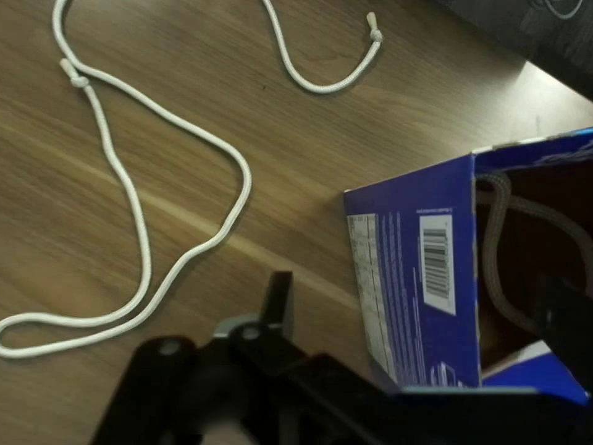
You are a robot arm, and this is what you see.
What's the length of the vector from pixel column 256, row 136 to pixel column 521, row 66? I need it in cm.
roughly 26.2 cm
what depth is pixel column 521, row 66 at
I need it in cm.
Roughly 42.1 cm.
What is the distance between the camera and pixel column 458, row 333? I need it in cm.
Depth: 19.2 cm.
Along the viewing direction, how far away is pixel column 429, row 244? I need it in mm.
It's 214 mm away.
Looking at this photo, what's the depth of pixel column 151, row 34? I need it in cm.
That's 39.4 cm.
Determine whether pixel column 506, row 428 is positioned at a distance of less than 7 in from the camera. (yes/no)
yes
